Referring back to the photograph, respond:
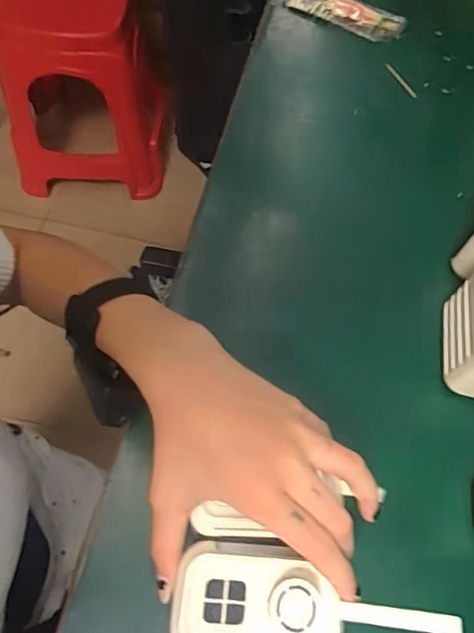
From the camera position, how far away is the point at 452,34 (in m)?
0.652

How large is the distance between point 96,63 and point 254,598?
3.843ft

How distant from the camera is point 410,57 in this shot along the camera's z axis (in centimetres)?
62.0

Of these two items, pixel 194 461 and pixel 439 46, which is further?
pixel 439 46

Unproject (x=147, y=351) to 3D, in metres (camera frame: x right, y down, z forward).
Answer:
(-0.051, 0.020, 0.302)

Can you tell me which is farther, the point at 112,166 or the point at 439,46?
the point at 112,166

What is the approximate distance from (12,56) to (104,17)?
0.233 meters

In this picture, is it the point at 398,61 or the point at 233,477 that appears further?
the point at 398,61

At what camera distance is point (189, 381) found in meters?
0.285

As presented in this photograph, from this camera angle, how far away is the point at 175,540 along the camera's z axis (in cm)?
29.2

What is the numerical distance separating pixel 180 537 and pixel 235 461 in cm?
5.7

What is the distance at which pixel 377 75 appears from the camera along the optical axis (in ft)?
1.949

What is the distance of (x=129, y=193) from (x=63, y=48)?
0.453m

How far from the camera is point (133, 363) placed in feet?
0.994

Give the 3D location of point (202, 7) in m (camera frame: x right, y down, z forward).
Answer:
(-0.080, -0.710, 1.152)

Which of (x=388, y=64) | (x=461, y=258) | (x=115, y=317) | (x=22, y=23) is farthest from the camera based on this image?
(x=22, y=23)

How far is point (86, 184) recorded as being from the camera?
152.6cm

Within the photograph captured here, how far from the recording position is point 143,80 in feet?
5.209

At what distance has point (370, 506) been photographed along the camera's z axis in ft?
0.984

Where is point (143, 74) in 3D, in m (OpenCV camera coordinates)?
(-0.290, -0.749, 1.576)

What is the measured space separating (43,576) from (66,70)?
1096mm

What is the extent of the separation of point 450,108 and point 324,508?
525mm

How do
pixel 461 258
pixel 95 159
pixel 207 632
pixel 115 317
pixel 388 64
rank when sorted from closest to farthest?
pixel 207 632 → pixel 115 317 → pixel 461 258 → pixel 388 64 → pixel 95 159
